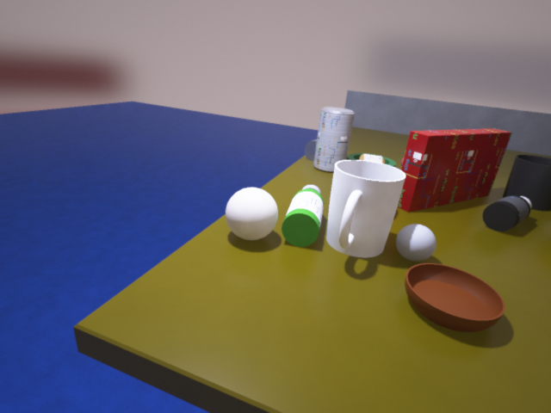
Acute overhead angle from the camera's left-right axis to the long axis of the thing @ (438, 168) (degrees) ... 30
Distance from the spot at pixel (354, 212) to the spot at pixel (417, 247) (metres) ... 0.079
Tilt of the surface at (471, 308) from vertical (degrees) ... 90
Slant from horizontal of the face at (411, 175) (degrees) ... 90
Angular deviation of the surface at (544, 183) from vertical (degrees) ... 2
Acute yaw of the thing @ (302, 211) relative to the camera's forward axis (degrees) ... 9
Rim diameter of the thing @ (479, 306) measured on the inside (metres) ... 0.080
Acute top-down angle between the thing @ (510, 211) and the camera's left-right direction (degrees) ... 39
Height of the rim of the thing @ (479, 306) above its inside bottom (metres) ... 0.016
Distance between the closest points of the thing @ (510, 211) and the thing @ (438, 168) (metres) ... 0.060
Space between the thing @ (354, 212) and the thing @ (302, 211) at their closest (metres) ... 0.008
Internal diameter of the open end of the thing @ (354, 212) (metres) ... 0.075
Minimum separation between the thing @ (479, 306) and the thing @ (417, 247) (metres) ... 0.022
